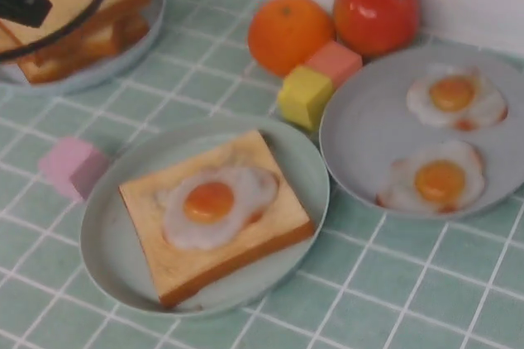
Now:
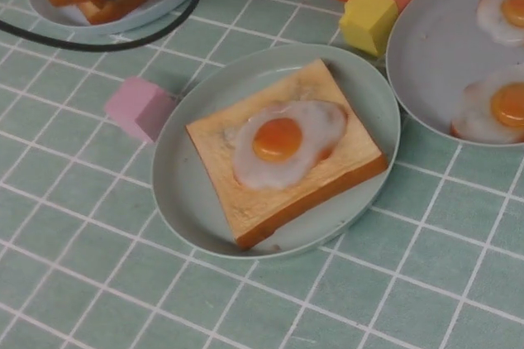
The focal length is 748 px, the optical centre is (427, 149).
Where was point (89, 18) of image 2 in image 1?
[29, 79]
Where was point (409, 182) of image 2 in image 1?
[334, 248]
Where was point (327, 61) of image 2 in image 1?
[263, 132]
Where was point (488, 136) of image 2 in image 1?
[412, 208]
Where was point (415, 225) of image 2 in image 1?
[337, 289]
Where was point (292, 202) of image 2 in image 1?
[219, 262]
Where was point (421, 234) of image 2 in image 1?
[342, 298]
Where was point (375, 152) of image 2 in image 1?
[304, 218]
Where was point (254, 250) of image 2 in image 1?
[177, 308]
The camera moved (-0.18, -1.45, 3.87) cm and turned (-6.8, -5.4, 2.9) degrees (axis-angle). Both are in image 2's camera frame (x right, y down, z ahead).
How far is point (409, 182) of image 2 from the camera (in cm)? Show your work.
Same point in image 1: (334, 248)
Lens distortion: small
With the camera's turn undone = (334, 248) rotated by (6.8, 5.4, -2.9) degrees = (408, 161)
Disparity in y = 161 - 182 = -21 px
Pixels from centre = 161 - 149 = 12 px
Depth = (focal length · move down - pixels from centre · move ahead) / disparity = (748 · (-1.45) - 12 · 3.87) / (-21) = (-1084.6 - 46.44) / (-21) = -1131.04 / (-21) = 53.9 cm
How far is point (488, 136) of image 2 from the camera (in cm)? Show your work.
Same point in image 1: (412, 208)
Lens distortion: small
With the camera's turn undone = (412, 208) rotated by (6.8, 5.4, -2.9) degrees = (483, 118)
Disparity in y = 118 - 136 = -18 px
Pixels from centre = 118 - 149 = -31 px
Depth = (focal length · move down - pixels from centre · move ahead) / disparity = (748 · (-1.45) - (-31) · 3.87) / (-18) = (-1084.6 - (-119.97)) / (-18) = -964.63 / (-18) = 53.6 cm
